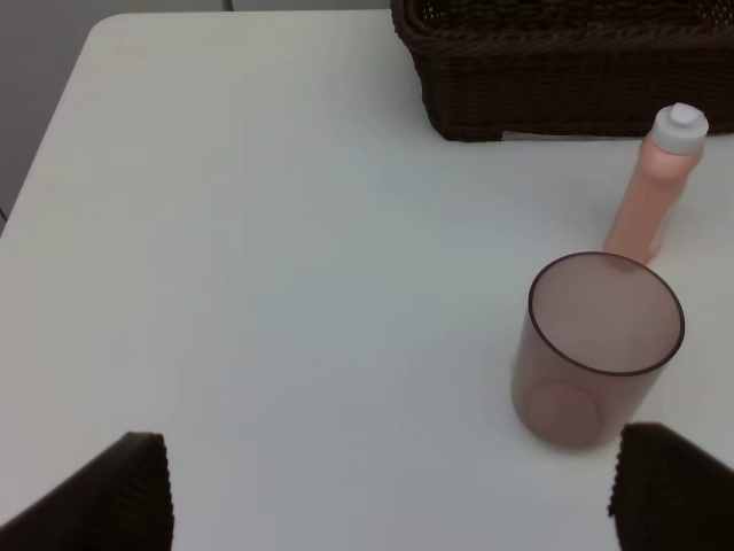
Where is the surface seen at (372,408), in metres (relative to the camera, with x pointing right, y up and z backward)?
(0.004, -0.079, -0.402)

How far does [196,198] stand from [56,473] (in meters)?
0.218

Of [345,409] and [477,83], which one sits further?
[477,83]

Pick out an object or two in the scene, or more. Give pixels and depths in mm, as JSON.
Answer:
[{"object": "cup", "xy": [603, 343], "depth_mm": 384}, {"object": "pink bottle", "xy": [656, 189], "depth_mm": 408}]

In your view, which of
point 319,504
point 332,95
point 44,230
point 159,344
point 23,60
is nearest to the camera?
point 319,504

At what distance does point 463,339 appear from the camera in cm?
43.1

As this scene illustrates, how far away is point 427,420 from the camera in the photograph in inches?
15.59

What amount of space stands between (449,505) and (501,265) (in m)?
0.170

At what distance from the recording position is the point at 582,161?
531 millimetres

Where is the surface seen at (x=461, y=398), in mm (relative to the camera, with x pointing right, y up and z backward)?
(56, -75, -404)

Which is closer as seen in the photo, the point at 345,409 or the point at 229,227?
the point at 345,409

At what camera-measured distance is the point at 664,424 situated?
38.8cm

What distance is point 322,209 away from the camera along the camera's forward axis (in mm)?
508

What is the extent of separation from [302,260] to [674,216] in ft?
0.857

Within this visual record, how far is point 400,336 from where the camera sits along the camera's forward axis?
0.433 meters

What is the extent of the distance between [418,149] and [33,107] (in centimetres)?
51.3

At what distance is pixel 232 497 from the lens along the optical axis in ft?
1.218

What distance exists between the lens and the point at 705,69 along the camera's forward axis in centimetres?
47.9
